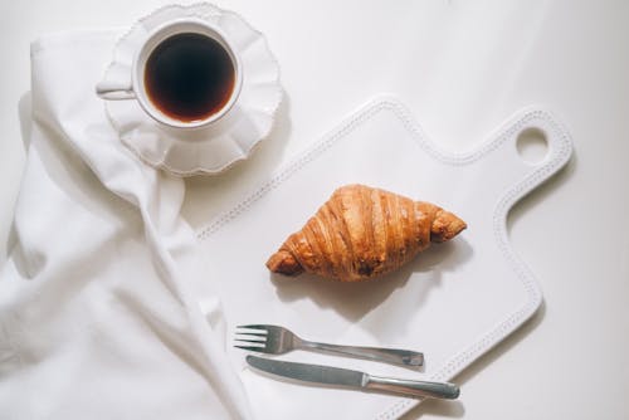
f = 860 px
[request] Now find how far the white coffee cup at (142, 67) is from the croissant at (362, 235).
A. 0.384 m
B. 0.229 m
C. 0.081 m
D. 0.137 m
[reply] B
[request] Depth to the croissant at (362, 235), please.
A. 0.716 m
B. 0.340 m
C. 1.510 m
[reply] A
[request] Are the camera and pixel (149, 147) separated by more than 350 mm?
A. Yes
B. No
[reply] A
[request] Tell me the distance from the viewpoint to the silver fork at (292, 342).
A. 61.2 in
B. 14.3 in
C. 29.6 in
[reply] C
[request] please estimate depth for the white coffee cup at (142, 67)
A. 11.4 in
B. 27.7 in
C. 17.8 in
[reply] B
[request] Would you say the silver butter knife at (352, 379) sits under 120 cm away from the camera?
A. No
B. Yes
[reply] B
